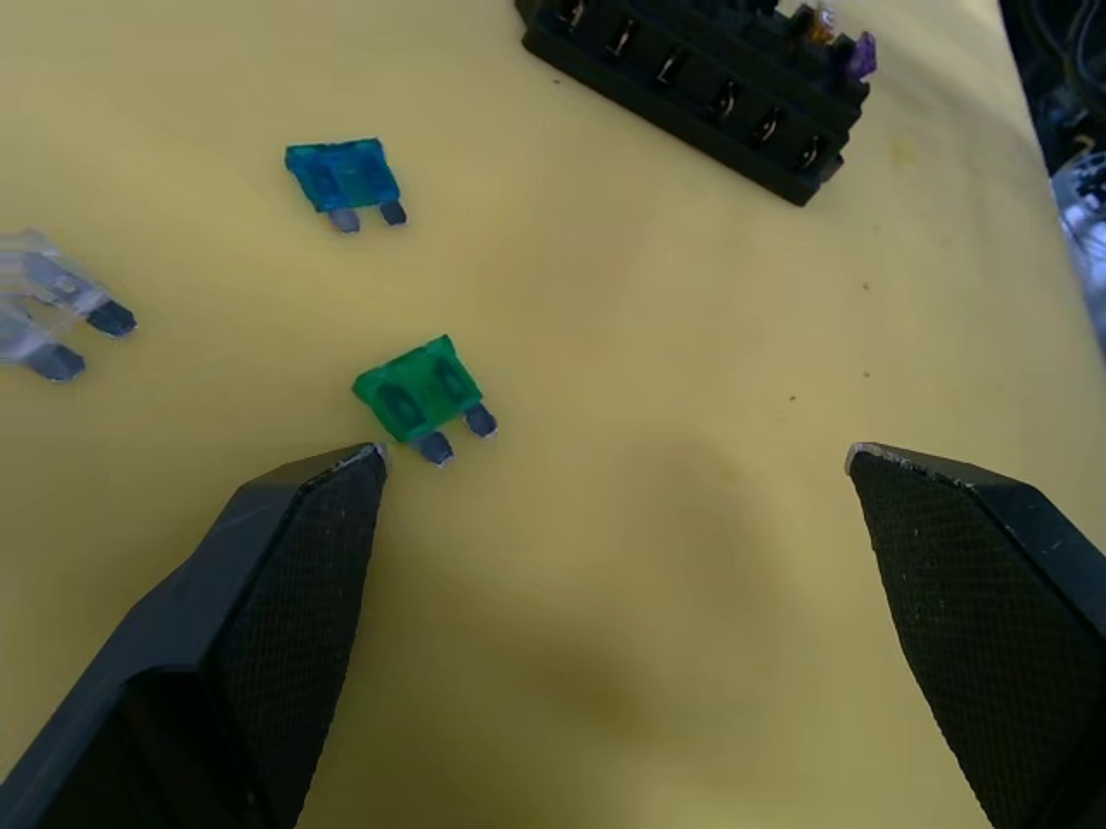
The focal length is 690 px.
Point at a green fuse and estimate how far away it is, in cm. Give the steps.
Pixel: (422, 392)
Endpoints: (398, 358), (452, 450)
Apparent span = √((452 − 398)² + (450 − 358)²) = 107 px
Real span ≈ 1.7 cm
Distance = focal length × real span / apparent span = 690 × 1.7 / 107 = 11.0 cm
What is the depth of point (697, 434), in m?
0.13
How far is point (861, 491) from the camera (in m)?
0.10
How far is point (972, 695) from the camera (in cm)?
7.2
